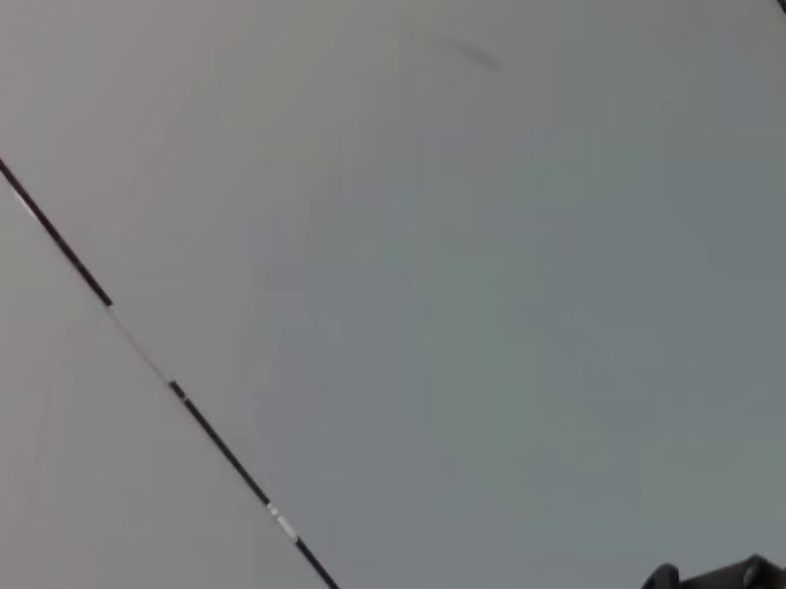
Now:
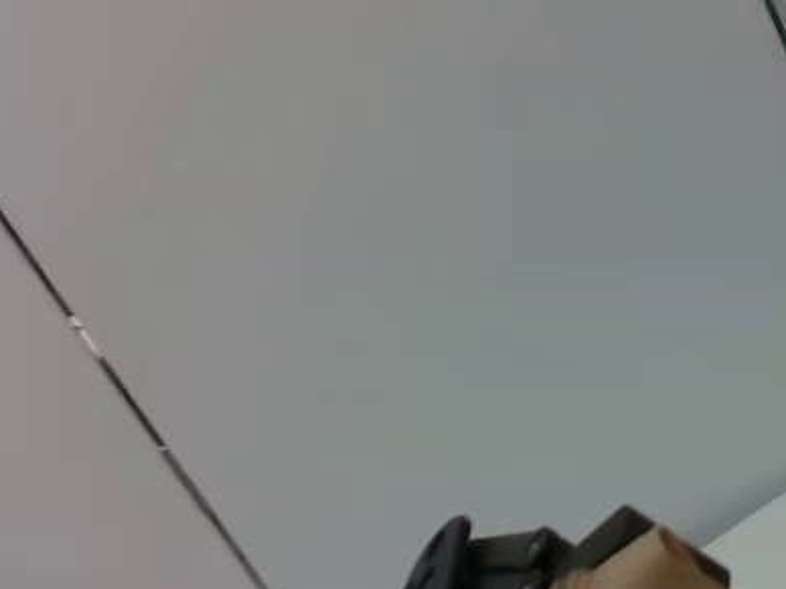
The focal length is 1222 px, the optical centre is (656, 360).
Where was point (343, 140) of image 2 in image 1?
[489, 308]
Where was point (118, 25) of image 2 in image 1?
[288, 233]
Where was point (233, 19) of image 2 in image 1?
[386, 214]
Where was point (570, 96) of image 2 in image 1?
[689, 241]
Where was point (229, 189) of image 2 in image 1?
[394, 365]
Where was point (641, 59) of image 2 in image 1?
[750, 199]
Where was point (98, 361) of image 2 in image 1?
[295, 542]
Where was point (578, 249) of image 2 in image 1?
[713, 382]
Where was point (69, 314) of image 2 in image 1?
[267, 502]
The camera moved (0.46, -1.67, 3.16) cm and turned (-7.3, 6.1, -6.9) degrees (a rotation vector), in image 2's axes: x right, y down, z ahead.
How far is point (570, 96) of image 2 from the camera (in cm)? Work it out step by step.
Match in image 1: (689, 241)
Lens distortion: small
Corrected for the turn = (689, 241) rotated by (7.3, -6.1, 6.9) degrees = (582, 78)
Parallax in y = 78 - 96 = -18 px
Pixels from centre = 78 - 360 = -282 px
Depth = (focal length * move down - pixels from centre * move ahead) / parallax = (1222 * (-1.67) - (-282) * 3.16) / (-18) = (-2040.74 - (-891.12)) / (-18) = -1149.62 / (-18) = 63.9 cm
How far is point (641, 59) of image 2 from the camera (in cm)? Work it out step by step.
Match in image 1: (750, 199)
Lens distortion: small
Corrected for the turn = (750, 199) rotated by (7.3, -6.1, 6.9) degrees = (649, 43)
Parallax in y = 43 - 59 = -16 px
Pixels from centre = 43 - 360 = -317 px
Depth = (focal length * move down - pixels from centre * move ahead) / parallax = (1222 * (-1.67) - (-317) * 3.16) / (-16) = (-2040.74 - (-1001.72)) / (-16) = -1039.02 / (-16) = 64.9 cm
